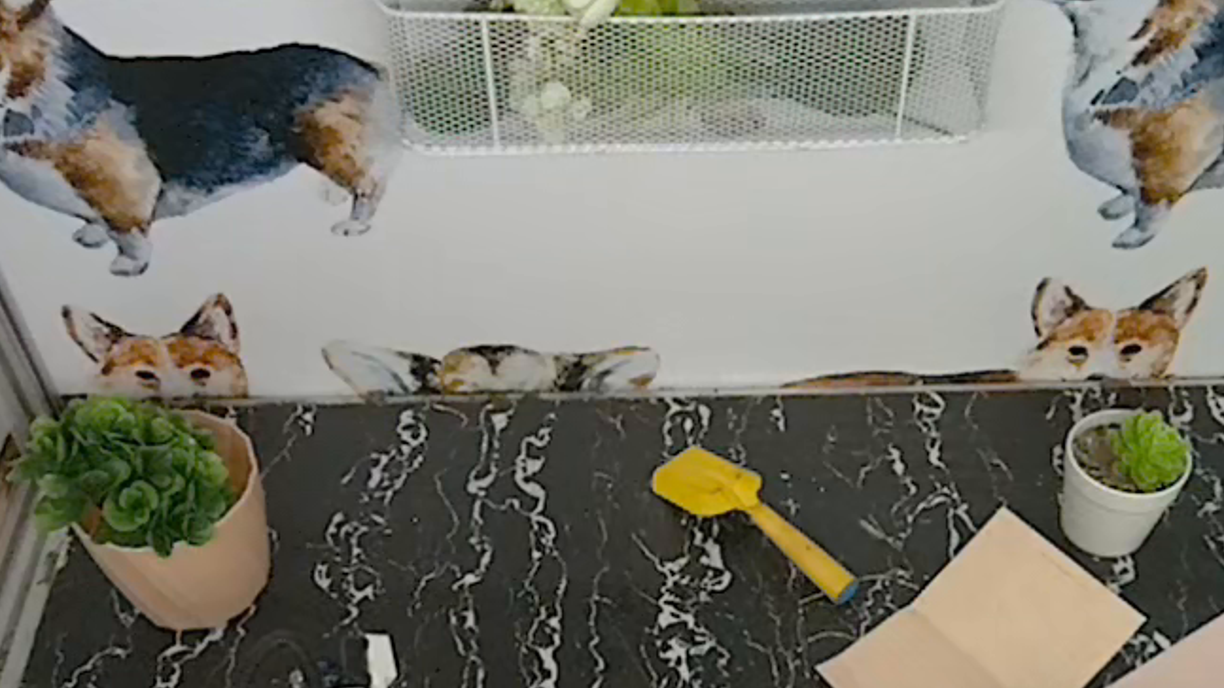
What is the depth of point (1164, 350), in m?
1.271
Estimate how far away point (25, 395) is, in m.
1.227
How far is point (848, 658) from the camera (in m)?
1.068
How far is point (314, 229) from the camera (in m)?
1.134
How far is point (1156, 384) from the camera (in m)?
1.276
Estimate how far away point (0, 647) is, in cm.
110.6
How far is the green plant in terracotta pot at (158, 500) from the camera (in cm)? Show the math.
True span: about 18.9 cm
Endpoints: (61, 403), (256, 598)
Span in the image = sqrt((256 - 61)^2 + (598 - 403)^2) = 276 px
Focal length: about 1410 px
Depth = focal length * true span / span in the image = 1410 * 18.9 / 276 = 96.6 cm
